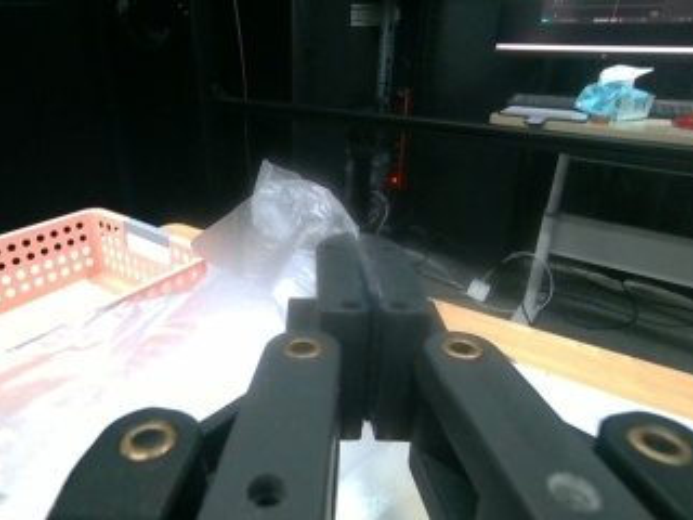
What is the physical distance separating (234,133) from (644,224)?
4.396 ft

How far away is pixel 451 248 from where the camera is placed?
1941mm

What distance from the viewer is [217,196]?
1555mm

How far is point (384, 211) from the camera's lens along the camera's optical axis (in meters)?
2.00

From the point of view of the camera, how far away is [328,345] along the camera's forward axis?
72mm

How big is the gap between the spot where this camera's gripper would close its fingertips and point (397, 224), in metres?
1.98

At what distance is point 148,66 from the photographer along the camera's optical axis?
1342mm

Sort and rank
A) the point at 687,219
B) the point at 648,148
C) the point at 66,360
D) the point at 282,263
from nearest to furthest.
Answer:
the point at 282,263
the point at 66,360
the point at 648,148
the point at 687,219

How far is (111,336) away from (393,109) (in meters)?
1.83

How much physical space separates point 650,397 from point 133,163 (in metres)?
1.37

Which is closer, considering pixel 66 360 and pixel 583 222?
pixel 66 360

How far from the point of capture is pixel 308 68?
1530 millimetres

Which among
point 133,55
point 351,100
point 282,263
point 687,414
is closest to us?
point 282,263

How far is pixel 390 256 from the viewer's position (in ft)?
0.35

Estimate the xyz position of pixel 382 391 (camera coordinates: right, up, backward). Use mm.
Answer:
(6, -23, -82)

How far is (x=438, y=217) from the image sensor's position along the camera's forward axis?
1958 mm

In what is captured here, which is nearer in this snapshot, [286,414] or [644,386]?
[286,414]

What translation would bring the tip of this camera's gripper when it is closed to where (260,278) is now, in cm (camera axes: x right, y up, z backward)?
(-3.2, 0.0, -4.9)

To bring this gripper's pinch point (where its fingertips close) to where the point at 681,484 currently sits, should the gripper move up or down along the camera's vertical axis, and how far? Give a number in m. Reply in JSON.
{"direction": "down", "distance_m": 0.017}

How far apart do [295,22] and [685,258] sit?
4.463 ft

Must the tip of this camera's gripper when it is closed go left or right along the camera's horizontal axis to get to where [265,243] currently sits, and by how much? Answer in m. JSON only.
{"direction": "left", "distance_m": 0.031}

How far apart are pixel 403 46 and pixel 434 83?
19.5 centimetres

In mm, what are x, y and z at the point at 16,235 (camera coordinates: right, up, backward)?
(-341, 26, -463)

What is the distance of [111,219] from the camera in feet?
1.68

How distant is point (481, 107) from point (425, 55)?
31.2 cm

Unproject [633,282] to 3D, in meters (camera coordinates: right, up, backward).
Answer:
(1.072, -0.085, -1.825)

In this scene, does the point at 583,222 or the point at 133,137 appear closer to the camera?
the point at 133,137
